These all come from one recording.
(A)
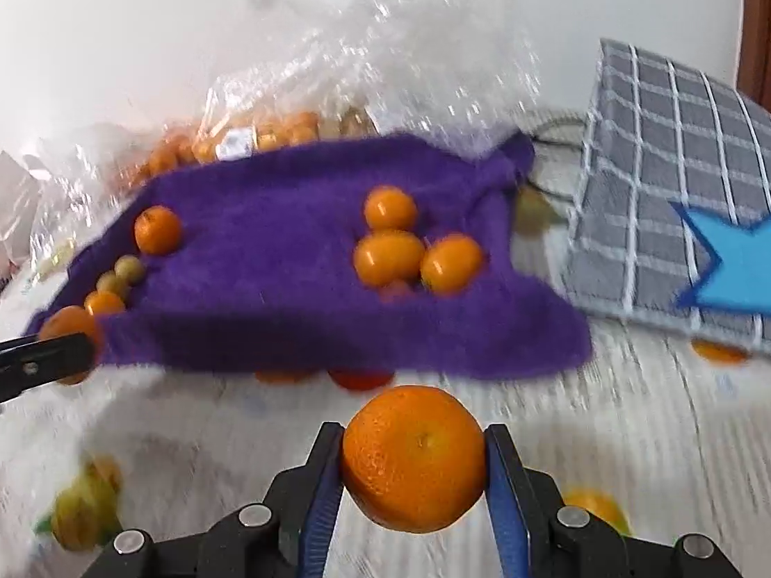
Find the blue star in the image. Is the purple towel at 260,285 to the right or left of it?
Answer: left
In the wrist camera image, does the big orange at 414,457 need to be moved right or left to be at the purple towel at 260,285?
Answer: left
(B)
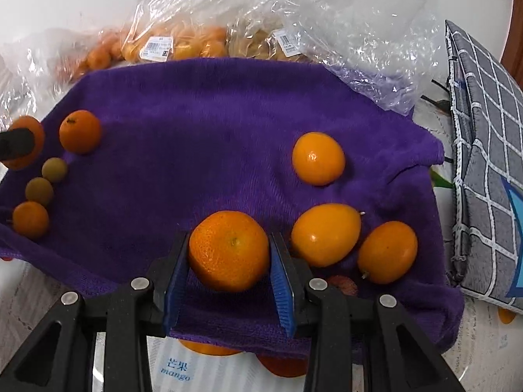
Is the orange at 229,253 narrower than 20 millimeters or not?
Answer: no
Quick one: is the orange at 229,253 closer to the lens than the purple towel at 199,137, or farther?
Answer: closer
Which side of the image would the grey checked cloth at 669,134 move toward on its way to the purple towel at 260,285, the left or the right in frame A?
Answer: left
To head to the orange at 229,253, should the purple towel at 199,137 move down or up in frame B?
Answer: down
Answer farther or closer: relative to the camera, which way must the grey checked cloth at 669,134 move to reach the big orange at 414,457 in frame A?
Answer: closer
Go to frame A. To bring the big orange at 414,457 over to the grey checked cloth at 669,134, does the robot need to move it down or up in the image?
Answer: up
